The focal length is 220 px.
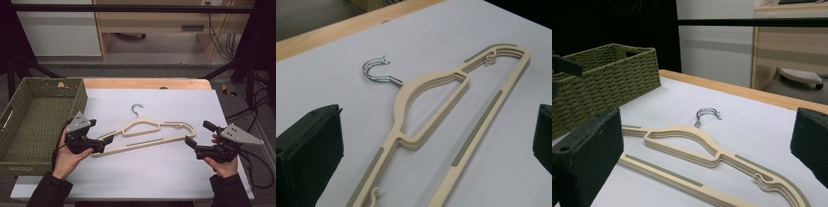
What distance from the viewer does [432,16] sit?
0.497 m

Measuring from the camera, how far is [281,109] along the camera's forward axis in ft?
0.967

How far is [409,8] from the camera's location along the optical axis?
56.2 centimetres

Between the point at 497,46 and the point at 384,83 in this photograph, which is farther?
the point at 497,46

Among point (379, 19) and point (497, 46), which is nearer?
point (497, 46)

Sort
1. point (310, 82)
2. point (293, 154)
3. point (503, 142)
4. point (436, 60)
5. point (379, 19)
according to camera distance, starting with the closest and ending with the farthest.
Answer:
point (293, 154)
point (503, 142)
point (310, 82)
point (436, 60)
point (379, 19)

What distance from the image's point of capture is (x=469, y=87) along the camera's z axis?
34.2 centimetres

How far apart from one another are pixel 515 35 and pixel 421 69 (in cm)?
23.4

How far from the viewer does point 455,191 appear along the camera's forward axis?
232 millimetres

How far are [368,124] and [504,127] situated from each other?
179mm

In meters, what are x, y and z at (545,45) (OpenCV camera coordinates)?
(0.264, -0.117, 0.437)

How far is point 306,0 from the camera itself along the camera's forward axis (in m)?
1.896

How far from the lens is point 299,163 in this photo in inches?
2.52

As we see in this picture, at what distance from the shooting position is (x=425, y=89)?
334 mm

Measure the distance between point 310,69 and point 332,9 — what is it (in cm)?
169.9

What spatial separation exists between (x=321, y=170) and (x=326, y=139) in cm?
1.0

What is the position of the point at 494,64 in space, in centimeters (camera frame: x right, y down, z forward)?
(14.3, -6.9, 38.7)

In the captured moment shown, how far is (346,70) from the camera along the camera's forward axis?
14.04 inches

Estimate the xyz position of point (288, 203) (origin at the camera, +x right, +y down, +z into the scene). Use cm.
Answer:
(-3.5, 2.8, 6.1)

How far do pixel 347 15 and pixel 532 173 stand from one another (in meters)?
1.817

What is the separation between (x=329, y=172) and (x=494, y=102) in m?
0.276

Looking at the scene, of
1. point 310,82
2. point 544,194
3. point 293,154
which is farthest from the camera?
point 310,82
